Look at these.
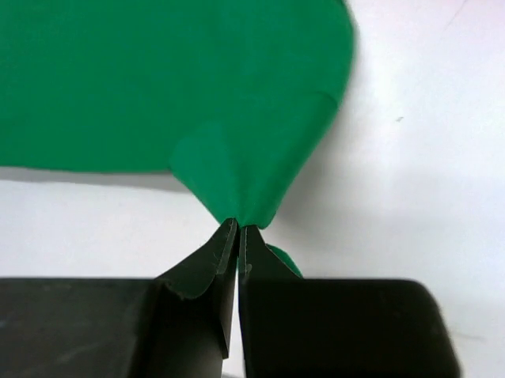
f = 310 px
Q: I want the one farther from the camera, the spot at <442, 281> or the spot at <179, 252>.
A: the spot at <179, 252>
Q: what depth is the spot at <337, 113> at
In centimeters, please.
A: about 31.2 centimeters
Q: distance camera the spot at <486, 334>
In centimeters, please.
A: about 28.5 centimeters
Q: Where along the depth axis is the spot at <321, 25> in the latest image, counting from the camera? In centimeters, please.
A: about 30.1 centimeters
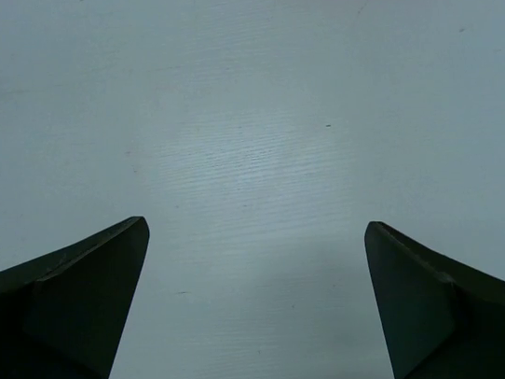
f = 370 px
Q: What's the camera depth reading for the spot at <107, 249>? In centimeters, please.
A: about 11.8 centimeters
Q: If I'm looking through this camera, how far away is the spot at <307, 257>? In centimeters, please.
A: about 33.3 centimeters
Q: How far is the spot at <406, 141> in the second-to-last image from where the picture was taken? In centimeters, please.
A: about 30.3 centimeters
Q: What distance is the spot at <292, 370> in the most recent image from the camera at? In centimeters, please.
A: about 31.8 centimeters
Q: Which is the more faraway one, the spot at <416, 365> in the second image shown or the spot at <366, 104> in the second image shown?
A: the spot at <366, 104> in the second image shown
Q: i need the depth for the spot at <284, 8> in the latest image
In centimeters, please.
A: about 38.2 centimeters
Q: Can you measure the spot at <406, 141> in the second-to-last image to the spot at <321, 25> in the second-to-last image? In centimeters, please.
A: about 14.0 centimeters
